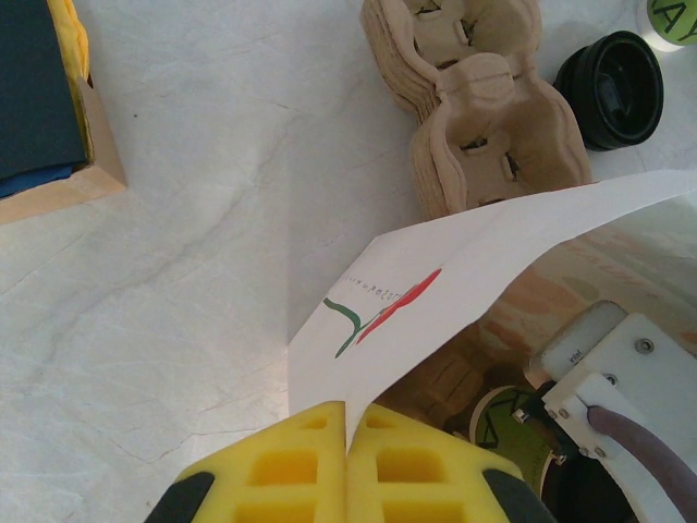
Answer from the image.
Q: Euclidean distance to the gripper's fingertips: which is larger, that of the cup at (506, 430) or that of the loose black lid at (615, 87)? Name the object.
1: the loose black lid
2: the cup
A: 1
Q: Would a rightward motion of the gripper carry it away from the box at (44, 109)?
1: Yes
2: No
A: 1
Q: Does the cup at (506, 430) need to move down or up in the image so that it reaches the box at (44, 109)?
1: down
2: up
A: 2
